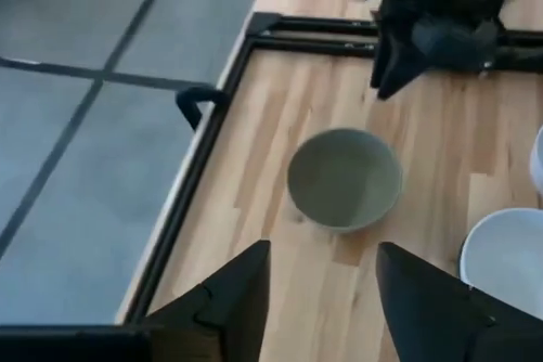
Projected onto the approach axis, the distance from the fingertips to the grey bowl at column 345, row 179 comes to 39.8 centimetres.
With respect to the fingers, the grey bowl is located on the right.
